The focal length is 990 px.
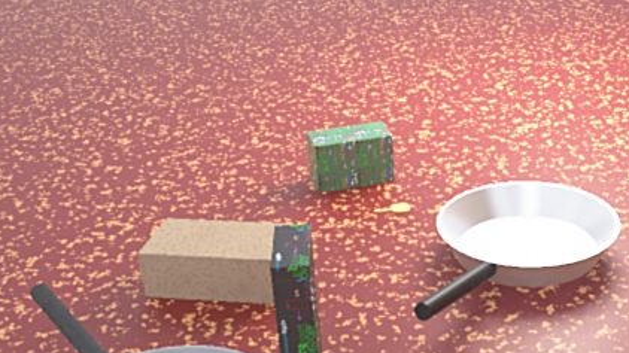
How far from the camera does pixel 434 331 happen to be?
1.150m

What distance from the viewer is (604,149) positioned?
1586mm

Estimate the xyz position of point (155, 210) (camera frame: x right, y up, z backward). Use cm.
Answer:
(-23.5, -5.2, -150.5)

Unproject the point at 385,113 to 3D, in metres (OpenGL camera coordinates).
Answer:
(0.129, 0.114, -1.800)

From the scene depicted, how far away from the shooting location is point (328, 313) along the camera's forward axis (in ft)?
3.955

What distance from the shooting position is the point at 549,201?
1378 millimetres

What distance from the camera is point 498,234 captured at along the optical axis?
134.4cm

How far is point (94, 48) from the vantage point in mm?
2285

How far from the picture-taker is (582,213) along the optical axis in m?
1.343

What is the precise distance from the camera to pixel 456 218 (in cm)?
135.3

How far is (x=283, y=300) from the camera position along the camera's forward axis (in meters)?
0.998
